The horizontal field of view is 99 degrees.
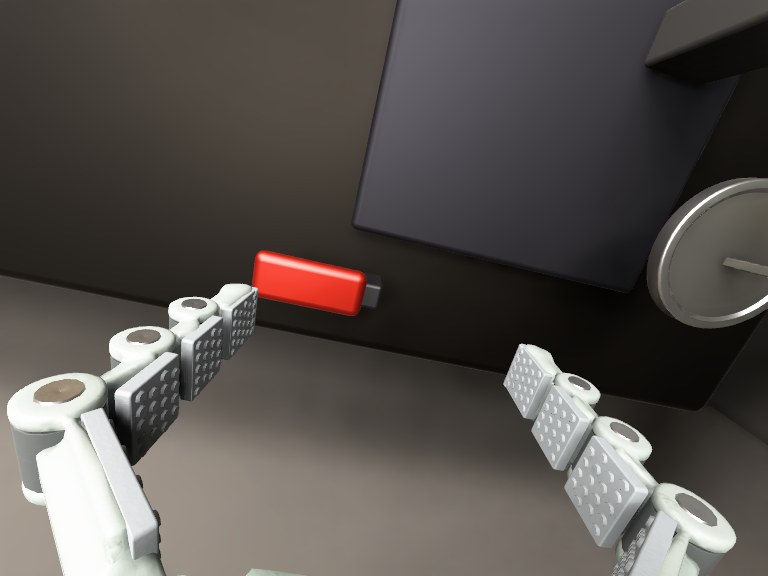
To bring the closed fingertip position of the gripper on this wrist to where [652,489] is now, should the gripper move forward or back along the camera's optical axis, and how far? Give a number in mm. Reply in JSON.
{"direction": "back", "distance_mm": 63}

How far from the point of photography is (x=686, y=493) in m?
0.08

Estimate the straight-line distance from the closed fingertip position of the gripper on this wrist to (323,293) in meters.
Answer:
0.10

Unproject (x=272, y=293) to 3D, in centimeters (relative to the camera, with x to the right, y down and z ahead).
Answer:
(-8.1, 0.4, 23.8)

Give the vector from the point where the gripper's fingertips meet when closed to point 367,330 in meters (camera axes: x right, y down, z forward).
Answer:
(-0.017, 0.019, 0.171)

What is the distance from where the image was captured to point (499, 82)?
0.781 feet

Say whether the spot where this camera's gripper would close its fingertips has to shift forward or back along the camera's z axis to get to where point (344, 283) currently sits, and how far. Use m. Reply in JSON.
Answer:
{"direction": "forward", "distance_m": 0.090}

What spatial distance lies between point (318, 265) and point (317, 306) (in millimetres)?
31

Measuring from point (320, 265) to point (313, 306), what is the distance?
1.24 inches

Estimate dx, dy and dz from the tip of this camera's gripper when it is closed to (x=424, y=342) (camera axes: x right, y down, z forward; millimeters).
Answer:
(39, 32, 178)

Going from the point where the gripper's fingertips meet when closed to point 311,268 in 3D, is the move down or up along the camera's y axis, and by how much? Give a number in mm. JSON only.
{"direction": "up", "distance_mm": 36}

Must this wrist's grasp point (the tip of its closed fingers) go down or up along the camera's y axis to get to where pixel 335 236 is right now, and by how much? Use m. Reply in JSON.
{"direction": "up", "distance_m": 0.067}

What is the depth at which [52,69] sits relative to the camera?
24.1cm

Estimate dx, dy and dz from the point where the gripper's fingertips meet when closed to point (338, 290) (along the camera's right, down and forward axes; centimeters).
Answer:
(-3.4, -2.0, 9.1)

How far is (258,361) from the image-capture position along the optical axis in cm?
68.8

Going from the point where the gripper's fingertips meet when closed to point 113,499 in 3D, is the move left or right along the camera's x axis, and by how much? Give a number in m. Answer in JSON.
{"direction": "left", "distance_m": 0.045}

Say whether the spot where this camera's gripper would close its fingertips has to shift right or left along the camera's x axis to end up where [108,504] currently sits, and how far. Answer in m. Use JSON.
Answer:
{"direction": "left", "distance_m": 0.045}

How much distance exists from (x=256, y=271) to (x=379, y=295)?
0.09m

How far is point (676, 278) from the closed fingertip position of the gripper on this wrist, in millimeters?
169

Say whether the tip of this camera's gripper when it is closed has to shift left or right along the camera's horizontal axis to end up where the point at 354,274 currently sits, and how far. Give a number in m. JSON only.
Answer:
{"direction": "left", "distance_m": 0.023}
